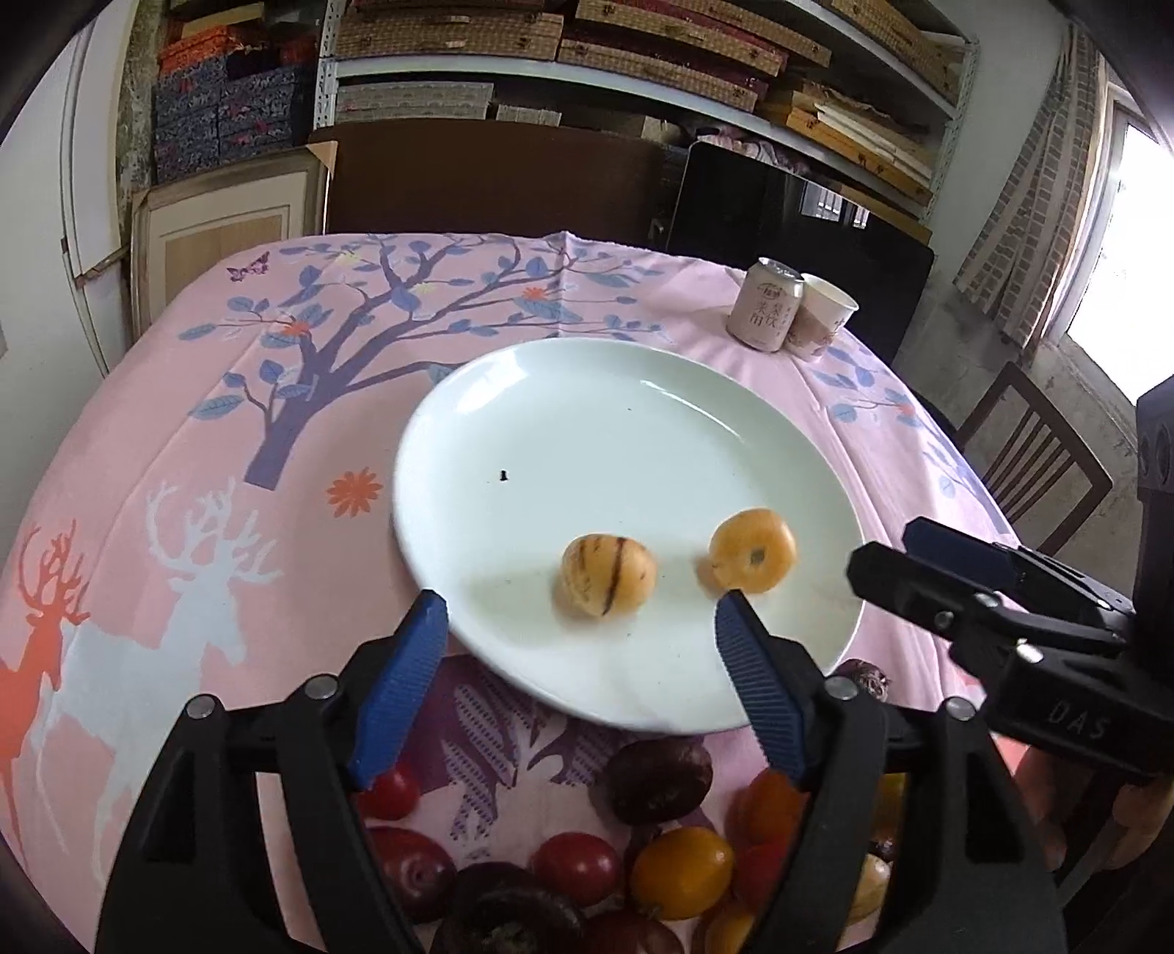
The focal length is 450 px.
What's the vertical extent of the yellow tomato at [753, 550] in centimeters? Its top is 4.1 cm up.
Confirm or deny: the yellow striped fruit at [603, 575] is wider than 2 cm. Yes
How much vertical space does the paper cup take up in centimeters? It's 8.3 cm tall.
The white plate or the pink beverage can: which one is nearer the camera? The nearer one is the white plate.
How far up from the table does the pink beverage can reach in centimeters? It stands 8.5 cm high.
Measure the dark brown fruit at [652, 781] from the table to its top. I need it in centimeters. Its top is 3.8 cm up.
